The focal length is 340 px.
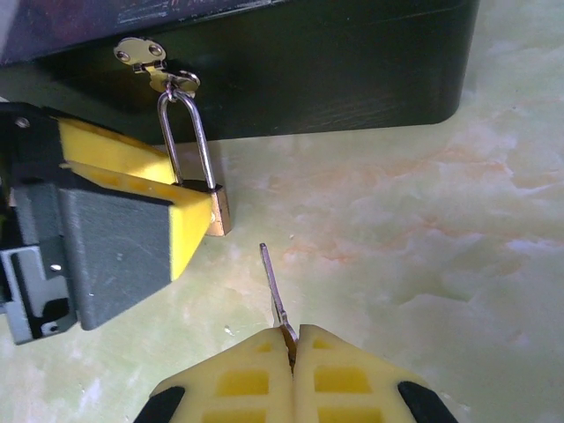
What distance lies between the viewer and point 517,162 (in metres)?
0.15

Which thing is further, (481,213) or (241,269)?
(241,269)

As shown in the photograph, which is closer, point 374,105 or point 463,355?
point 463,355

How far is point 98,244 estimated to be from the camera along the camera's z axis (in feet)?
0.37

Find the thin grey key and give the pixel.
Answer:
(273,286)

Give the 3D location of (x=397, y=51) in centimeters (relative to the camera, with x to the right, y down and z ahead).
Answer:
(4.1, -5.7, 12.2)

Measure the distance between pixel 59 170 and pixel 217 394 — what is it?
9.4 cm

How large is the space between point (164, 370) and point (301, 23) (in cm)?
17.1

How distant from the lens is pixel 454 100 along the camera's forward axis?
0.15 meters

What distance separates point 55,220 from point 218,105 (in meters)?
0.09

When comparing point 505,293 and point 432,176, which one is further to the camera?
point 432,176

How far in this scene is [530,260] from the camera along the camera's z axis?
135 millimetres

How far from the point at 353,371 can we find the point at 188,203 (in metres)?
0.09

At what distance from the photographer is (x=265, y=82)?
0.479 feet

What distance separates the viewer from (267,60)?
0.13 meters

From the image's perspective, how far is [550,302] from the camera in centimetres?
12.9

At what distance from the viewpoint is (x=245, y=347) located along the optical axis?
0.08m

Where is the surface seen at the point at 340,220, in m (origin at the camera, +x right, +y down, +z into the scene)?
(0.027, 0.004, 0.167)
